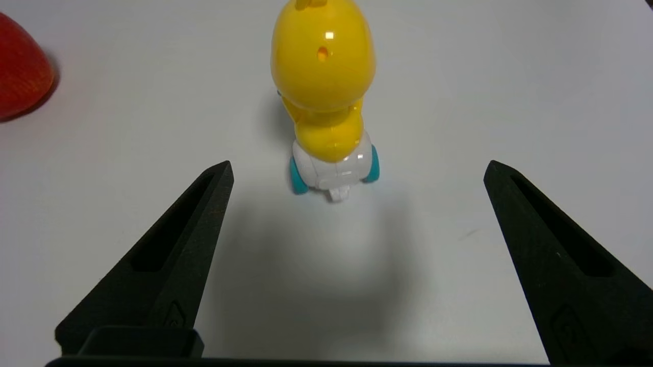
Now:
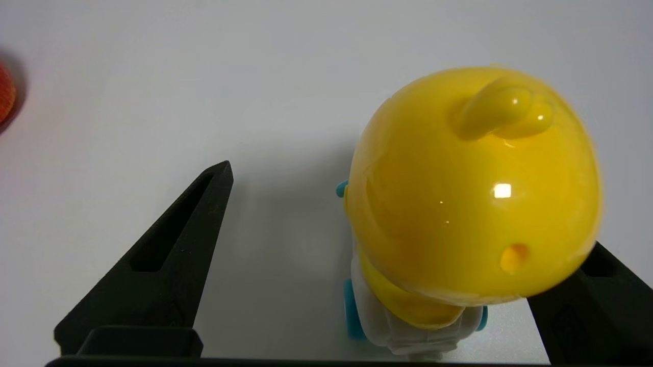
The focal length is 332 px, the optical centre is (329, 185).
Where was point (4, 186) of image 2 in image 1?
[54, 133]
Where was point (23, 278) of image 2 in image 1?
[77, 187]
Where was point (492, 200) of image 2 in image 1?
[324, 41]
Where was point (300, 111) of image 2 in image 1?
[261, 66]
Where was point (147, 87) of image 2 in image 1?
[149, 61]
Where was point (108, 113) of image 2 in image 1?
[122, 80]
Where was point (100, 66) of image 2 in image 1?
[111, 49]
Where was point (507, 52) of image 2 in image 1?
[409, 14]
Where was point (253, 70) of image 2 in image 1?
[226, 42]
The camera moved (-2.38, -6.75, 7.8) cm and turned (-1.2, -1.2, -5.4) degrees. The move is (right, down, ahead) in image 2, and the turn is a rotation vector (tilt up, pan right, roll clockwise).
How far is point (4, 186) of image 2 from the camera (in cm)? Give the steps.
Match in image 1: (54, 133)
Lens distortion: small
With the camera's turn undone = (54, 133) rotated by (1.2, 1.2, 5.4) degrees = (71, 102)
Disparity in y = 102 − 186 = -84 px
Pixels from centre = 102 − 185 = -83 px
Depth = (focal length × move down − pixels from centre × move ahead) ÷ disparity = (332 × (-6.75) − (-83) × 7.8) ÷ (-84) = (-2241 − (-647.4)) ÷ (-84) = -1593.6 ÷ (-84) = 19.0 cm
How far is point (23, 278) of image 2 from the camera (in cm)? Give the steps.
Match in image 1: (77, 187)
Lens distortion: small
With the camera's turn undone = (77, 187) rotated by (1.2, 1.2, 5.4) degrees = (89, 157)
Disparity in y = 157 − 278 = -121 px
Pixels from centre = 157 − 185 = -28 px
Depth = (focal length × move down − pixels from centre × move ahead) ÷ disparity = (332 × (-6.75) − (-28) × 7.8) ÷ (-121) = (-2241 − (-218.4)) ÷ (-121) = -2022.6 ÷ (-121) = 16.7 cm
